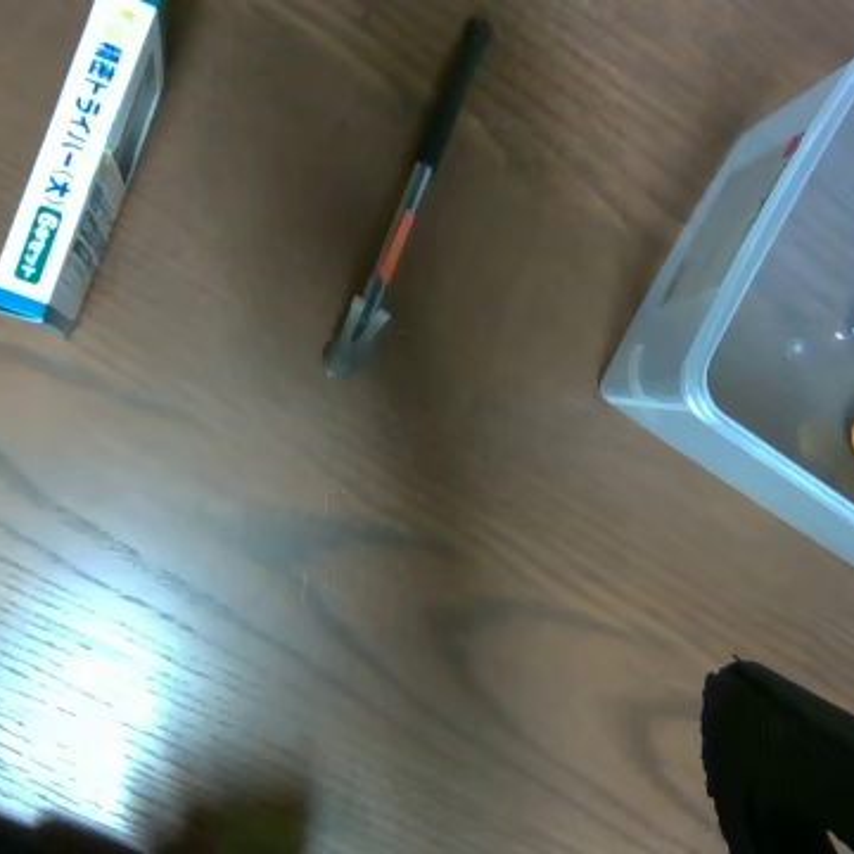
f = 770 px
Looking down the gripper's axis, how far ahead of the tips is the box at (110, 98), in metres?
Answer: Around 0.232m forward.
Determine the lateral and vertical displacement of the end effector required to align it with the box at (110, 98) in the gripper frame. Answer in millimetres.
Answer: Aligning the claw with the box at (110, 98) in the tool frame takes 79mm left and 57mm up.
